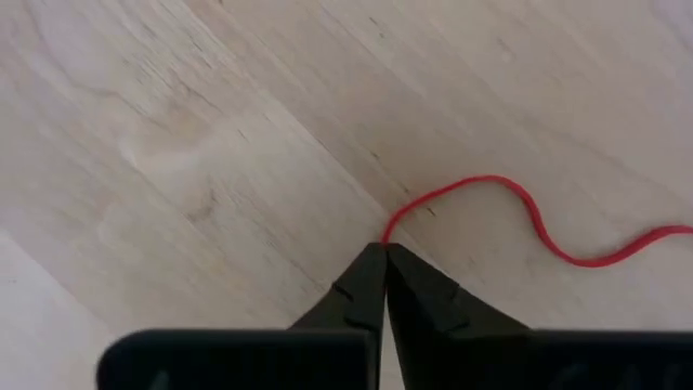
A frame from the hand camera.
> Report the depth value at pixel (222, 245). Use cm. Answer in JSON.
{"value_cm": 10.4}
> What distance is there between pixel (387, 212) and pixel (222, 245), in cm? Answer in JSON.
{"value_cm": 4.9}
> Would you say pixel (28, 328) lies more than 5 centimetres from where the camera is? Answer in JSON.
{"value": true}
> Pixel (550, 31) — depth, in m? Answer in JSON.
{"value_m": 0.091}
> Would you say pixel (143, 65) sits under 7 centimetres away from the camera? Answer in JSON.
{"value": false}
